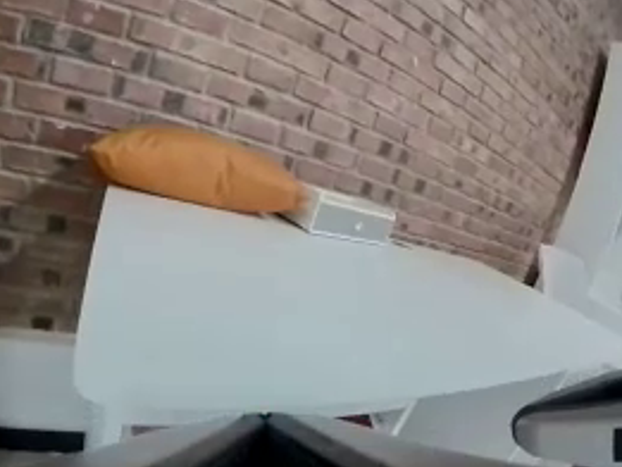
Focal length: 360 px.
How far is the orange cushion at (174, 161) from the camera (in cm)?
60.6
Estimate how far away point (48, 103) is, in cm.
59.2
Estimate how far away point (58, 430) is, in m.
0.801
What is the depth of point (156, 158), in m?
0.549
